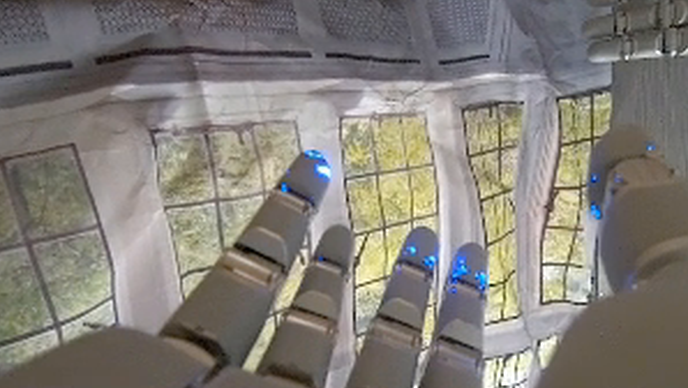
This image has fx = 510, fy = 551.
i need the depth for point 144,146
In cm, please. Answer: It's roughly 53.4cm from the lens.
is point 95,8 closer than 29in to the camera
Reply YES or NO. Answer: YES
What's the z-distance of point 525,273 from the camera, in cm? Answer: 95.5cm, roughly.
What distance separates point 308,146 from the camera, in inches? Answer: I'd estimate 25.3in.
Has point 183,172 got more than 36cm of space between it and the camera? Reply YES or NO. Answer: YES
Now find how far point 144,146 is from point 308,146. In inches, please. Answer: Roughly 7.2in.
